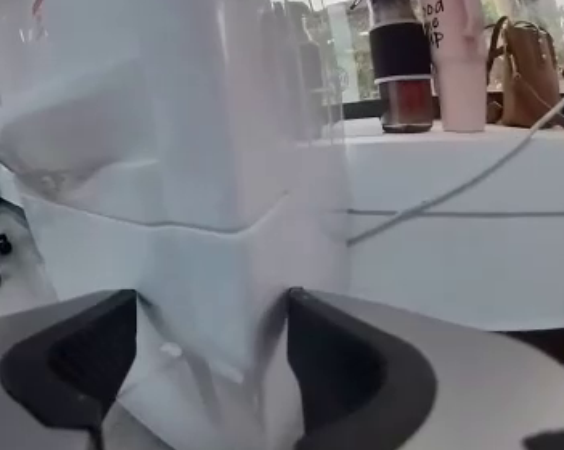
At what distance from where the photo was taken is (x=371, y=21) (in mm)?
301

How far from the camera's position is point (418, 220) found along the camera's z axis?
328 mm

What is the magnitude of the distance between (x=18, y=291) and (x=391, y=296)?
3.384 feet

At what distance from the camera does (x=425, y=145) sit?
0.934ft

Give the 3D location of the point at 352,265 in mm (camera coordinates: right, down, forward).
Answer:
(107, 62, 388)

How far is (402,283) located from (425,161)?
0.18 meters

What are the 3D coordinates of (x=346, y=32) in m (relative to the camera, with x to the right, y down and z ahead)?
(0.234, -0.559, 0.622)

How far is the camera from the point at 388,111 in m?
0.36

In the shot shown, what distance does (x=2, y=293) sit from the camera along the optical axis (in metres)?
0.49

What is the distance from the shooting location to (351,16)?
1.942 feet

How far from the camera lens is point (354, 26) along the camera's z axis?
607 mm

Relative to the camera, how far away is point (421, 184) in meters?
0.31

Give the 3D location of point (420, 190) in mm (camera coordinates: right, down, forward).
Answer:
(178, -38, 311)

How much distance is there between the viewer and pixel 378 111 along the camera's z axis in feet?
1.70

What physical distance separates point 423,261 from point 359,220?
0.11m
